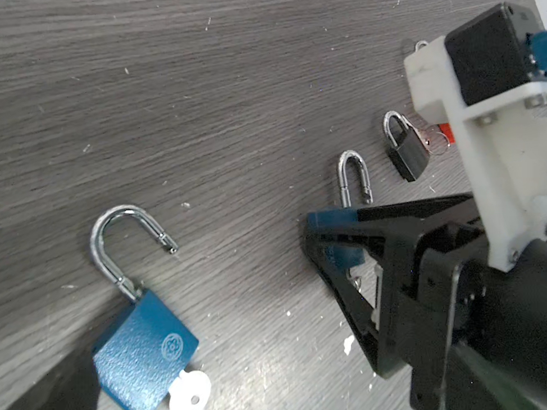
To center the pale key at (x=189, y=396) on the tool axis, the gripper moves 3.4cm to the left and 7.9cm down.
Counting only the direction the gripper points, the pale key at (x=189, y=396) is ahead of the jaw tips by 4.7cm.
